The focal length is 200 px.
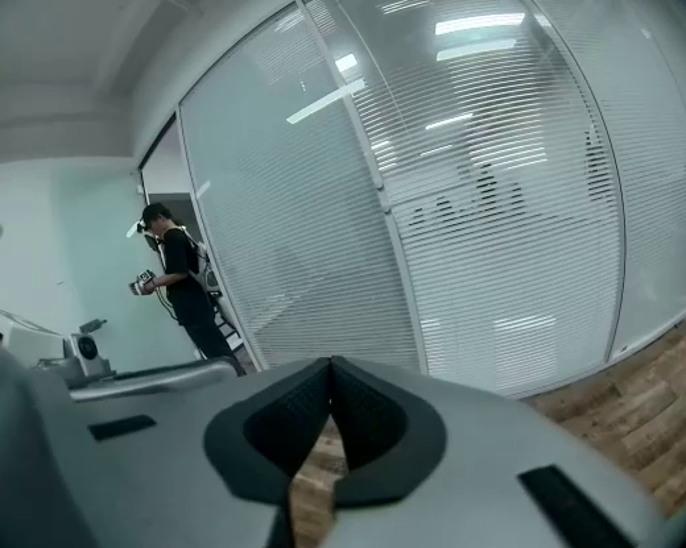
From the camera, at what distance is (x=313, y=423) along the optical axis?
0.089m

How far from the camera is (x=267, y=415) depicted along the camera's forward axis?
6.4 centimetres

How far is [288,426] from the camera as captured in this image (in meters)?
0.074

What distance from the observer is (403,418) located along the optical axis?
6.0 cm

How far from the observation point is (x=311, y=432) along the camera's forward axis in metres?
0.088

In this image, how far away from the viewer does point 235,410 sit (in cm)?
5.7

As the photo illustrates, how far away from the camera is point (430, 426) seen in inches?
2.02
